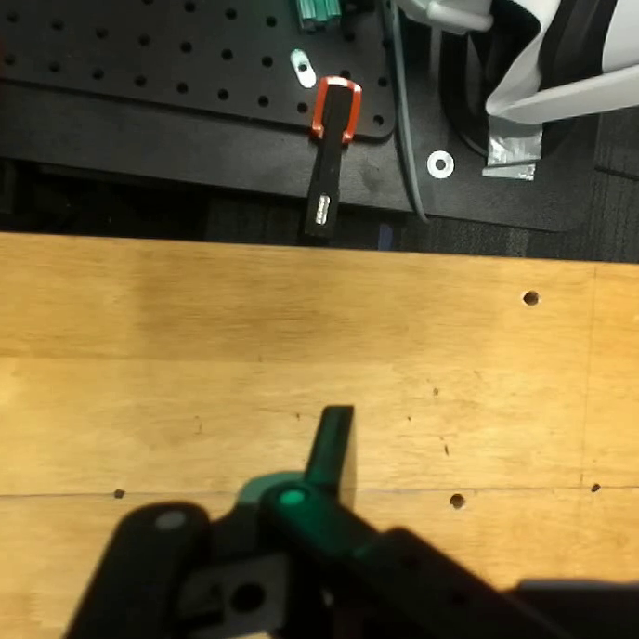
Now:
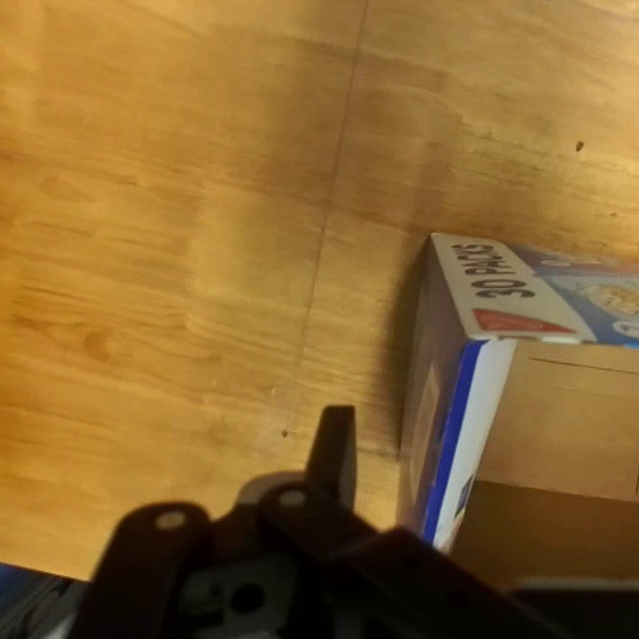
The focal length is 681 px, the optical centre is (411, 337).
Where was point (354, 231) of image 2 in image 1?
out of view
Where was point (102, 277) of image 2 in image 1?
out of view
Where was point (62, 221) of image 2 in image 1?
out of view
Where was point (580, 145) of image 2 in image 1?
hidden
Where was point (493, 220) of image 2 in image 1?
out of view
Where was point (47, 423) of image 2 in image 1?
out of view
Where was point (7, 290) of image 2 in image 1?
out of view
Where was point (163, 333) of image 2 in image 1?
out of view
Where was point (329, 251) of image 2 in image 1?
out of view
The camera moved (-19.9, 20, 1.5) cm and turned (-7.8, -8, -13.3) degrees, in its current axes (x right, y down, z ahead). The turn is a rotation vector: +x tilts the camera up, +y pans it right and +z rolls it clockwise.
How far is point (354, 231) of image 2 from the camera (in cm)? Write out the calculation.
Match in image 1: out of view, so can't triangulate
Depth by eye ≈ 42.6 cm
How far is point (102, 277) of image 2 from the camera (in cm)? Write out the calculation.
Match in image 1: out of view, so can't triangulate
Depth by eye ≈ 43.2 cm
